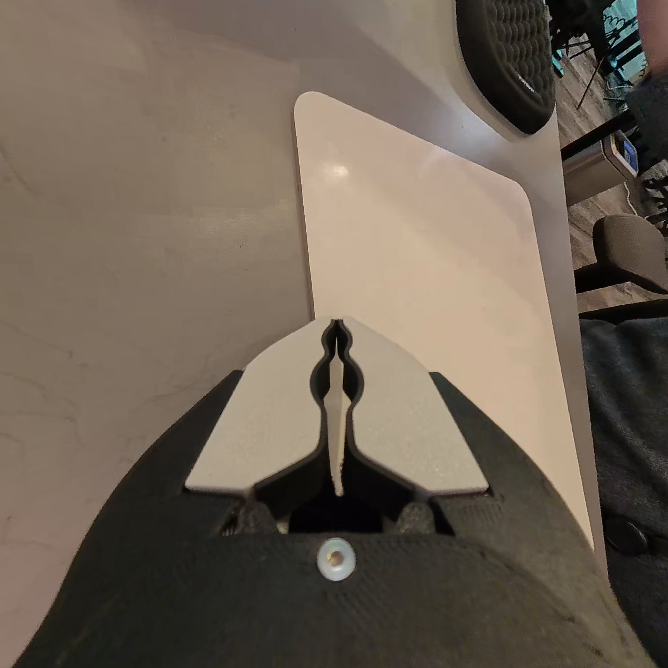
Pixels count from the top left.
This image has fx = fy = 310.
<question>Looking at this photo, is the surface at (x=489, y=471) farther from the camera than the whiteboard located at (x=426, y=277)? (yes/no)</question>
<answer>No</answer>
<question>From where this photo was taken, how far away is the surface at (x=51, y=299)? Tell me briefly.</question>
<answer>The surface at (x=51, y=299) sits 9.8 centimetres from the camera.</answer>
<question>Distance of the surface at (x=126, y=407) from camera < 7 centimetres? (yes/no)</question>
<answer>No</answer>
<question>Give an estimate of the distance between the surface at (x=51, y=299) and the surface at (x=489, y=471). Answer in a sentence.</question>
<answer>The actual distance between the surface at (x=51, y=299) and the surface at (x=489, y=471) is close to 13.2 centimetres.</answer>
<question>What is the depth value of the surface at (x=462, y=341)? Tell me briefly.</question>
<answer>The surface at (x=462, y=341) sits 19.8 centimetres from the camera.</answer>
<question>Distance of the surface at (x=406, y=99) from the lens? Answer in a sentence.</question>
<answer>The surface at (x=406, y=99) lies at roughly 21.2 centimetres from the camera.</answer>
